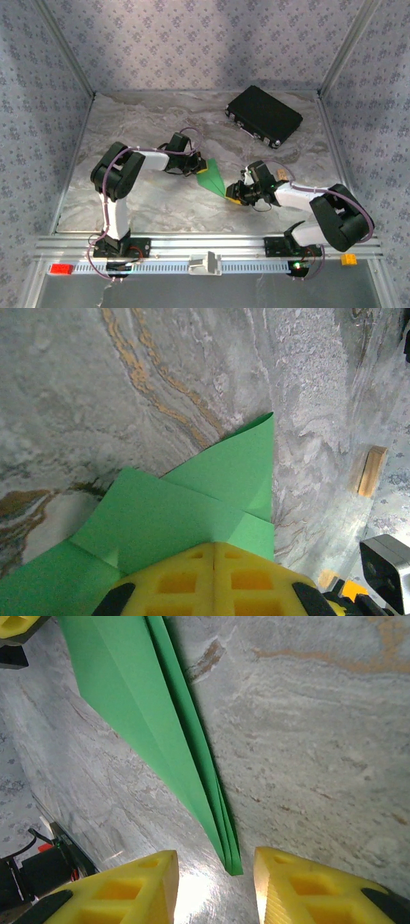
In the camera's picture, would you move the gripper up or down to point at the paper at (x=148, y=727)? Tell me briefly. Up, toward the paper at (x=148, y=727).
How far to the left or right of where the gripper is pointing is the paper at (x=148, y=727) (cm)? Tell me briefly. Close to 3.0 cm to the left.
